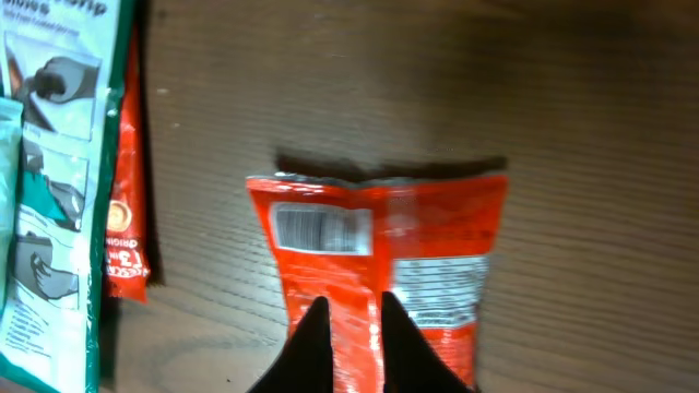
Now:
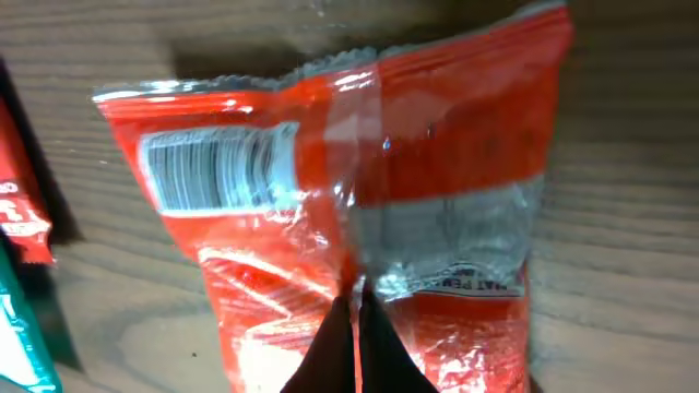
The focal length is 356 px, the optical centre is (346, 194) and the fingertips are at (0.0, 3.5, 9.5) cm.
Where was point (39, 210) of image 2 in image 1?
[145, 260]
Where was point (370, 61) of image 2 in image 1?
[411, 184]
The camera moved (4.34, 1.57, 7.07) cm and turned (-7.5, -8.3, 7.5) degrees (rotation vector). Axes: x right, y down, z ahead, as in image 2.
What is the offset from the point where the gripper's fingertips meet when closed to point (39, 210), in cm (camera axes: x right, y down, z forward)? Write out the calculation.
In image 1: (145, 260)
Lens distortion: small
Without the rotation = (145, 260) rotated by (7.5, 8.3, -7.5) degrees = (218, 230)
Shift in x = 218 - 39 = 179 px
Pixels from centre = 218 - 346 = -128 px
Depth = (focal length * move right - pixels from centre * move ahead) / shift = (356 * 4.34 - (-128) * 7.07) / 179 = (1545.04 - (-904.96)) / 179 = 2450 / 179 = 13.7 cm
Right of the camera ≈ -12.0 cm
Down from the camera ≈ 0.6 cm
From the fingertips = (right, down, depth) - fingertips = (-12.0, 0.6, 13.7) - (0.0, 3.5, 9.5) = (-12.0, -2.9, 4.2) cm
If I closed now, would that point be between the fingertips? no
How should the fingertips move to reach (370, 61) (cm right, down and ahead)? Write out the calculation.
In image 1: (411, 184)
Lens distortion: small
Without the rotation = (411, 184) rotated by (7.5, 8.3, -7.5) degrees = (462, 123)
Shift in x = 462 - 370 = 92 px
Pixels from centre = 462 - 346 = 116 px
Depth = (focal length * move right - pixels from centre * move ahead) / shift = (356 * 4.34 - 116 * 7.07) / 92 = (1545.04 - 820.12) / 92 = 724.92 / 92 = 7.9 cm
Right of the camera = (x - centre x) * depth / focal length = (370 - 346) * 7.9 / 356 = 0.5 cm
Down from the camera = (y - centre y) * depth / focal length = (61 - 194) * 7.9 / 356 = -3.0 cm
From the fingertips = (right, down, depth) - fingertips = (0.5, -3.0, 7.9) - (0.0, 3.5, 9.5) = (0.5, -6.5, -1.6) cm
If I closed now, would that point be between the fingertips? no
